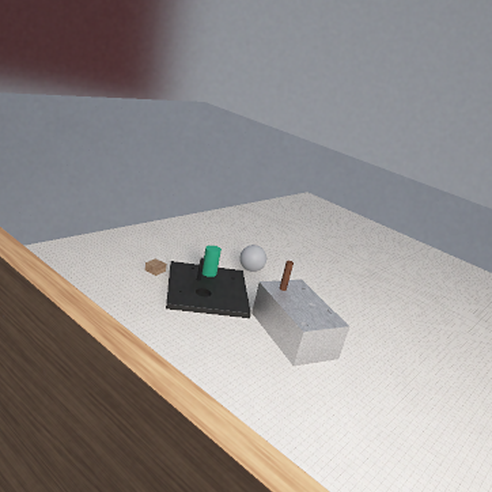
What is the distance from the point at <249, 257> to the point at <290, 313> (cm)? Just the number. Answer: 26.2
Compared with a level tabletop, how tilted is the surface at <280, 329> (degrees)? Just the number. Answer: 90
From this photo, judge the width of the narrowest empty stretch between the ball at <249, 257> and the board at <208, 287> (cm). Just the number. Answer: 1.1
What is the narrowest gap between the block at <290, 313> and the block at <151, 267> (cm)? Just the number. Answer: 21.1
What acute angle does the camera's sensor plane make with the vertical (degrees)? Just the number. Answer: 24
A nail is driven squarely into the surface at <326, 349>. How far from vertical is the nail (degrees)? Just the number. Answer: 90
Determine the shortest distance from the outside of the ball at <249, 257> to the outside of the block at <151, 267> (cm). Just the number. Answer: 16.6
